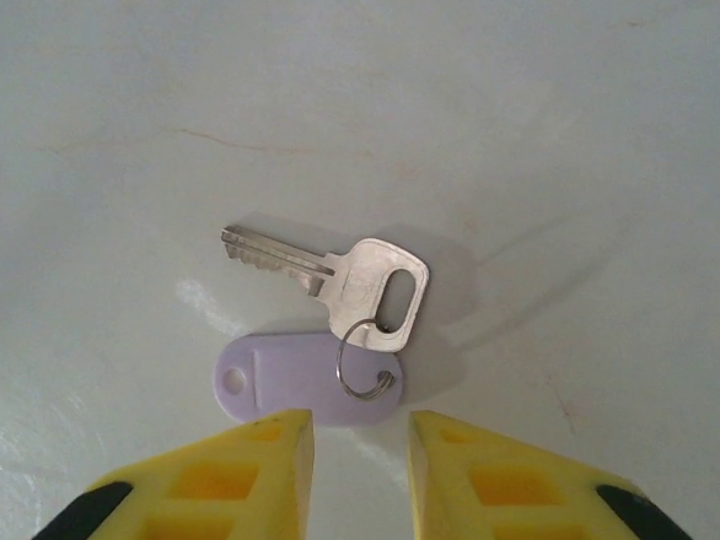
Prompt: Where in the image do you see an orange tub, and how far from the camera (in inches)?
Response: I can't find the orange tub in this picture.

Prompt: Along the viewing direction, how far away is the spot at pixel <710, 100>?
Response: Roughly 3.6 inches.

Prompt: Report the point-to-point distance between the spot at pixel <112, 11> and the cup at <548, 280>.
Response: I can't tell, because I don't see any cup.

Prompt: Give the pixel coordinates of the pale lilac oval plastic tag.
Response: <295, 381>

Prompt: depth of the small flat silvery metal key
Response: Looks like 4.6 inches.

